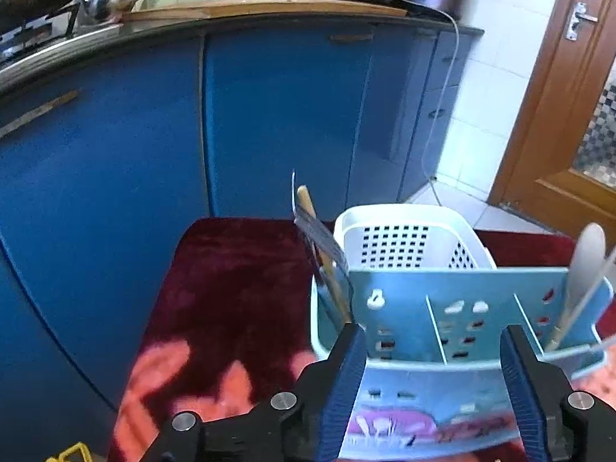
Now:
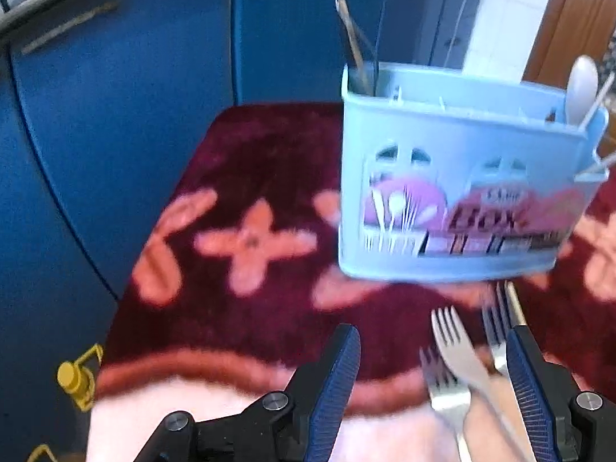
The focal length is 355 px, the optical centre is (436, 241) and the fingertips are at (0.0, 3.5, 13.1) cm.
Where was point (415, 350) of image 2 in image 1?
out of view
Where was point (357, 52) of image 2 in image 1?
[327, 259]
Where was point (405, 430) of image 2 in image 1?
out of view
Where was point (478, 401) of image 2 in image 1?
out of view
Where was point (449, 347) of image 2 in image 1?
out of view
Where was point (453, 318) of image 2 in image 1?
out of view
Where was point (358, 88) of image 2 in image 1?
[330, 308]
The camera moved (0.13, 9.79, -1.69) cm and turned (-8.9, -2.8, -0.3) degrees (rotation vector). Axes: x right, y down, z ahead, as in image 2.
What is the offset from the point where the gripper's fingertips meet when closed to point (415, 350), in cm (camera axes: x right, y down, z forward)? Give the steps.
In image 1: out of view, so can't triangulate
Depth: about 22.2 cm
Right of the camera: about -1.3 cm
Down from the camera: about 7.1 cm
Offset = (right, down, depth) - fingertips = (-1.3, 7.1, 22.2) - (0.0, 3.5, 13.1) = (-1.3, 3.6, 9.1) cm
Between the fingers? no
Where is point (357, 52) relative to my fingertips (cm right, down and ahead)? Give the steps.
In image 1: (327, 259)
Lens distortion: too large to triangulate
Depth: about 17.9 cm
Right of the camera: about -4.5 cm
Down from the camera: about -10.8 cm
Offset = (right, down, depth) - fingertips = (-4.5, -10.8, 17.9) - (0.0, 3.5, 13.1) = (-4.5, -14.3, 4.8) cm
Between the fingers? no
